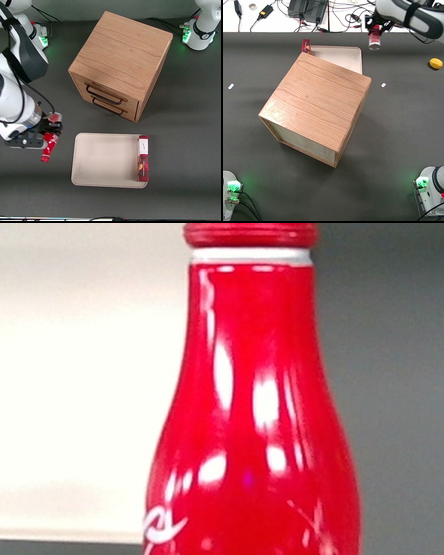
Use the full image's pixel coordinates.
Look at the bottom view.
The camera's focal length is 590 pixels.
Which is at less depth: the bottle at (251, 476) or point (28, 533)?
bottle at (251, 476)
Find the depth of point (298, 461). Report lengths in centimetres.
10.7
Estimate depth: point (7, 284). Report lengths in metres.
0.497
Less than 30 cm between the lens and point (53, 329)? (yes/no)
No
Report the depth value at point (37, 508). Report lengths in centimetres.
49.9
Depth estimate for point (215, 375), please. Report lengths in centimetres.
10.8
